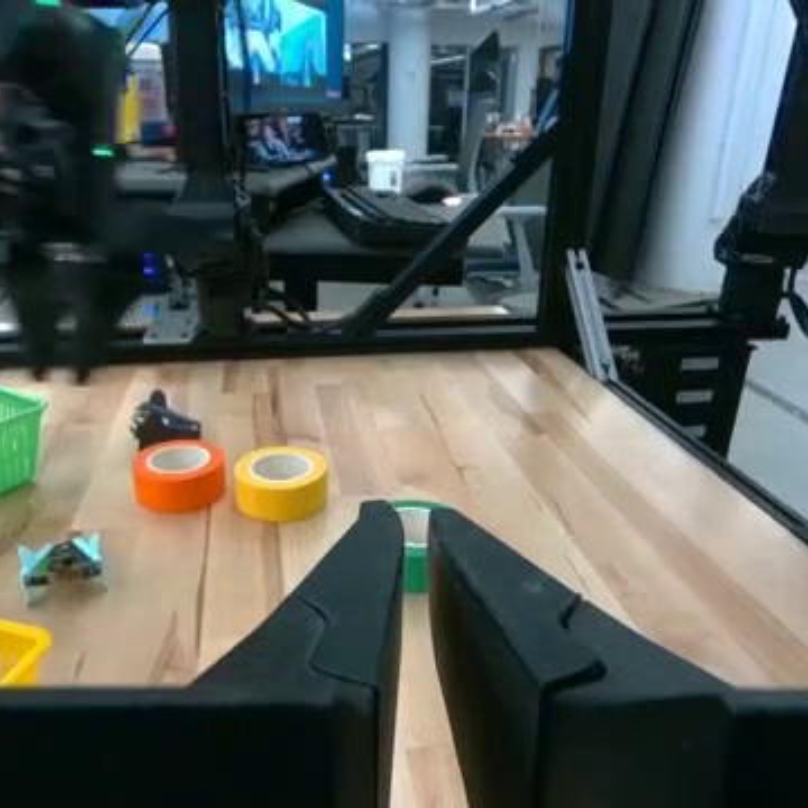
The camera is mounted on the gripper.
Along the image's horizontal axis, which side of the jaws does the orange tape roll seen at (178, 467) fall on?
left
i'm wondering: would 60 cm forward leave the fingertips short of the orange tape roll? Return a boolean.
false
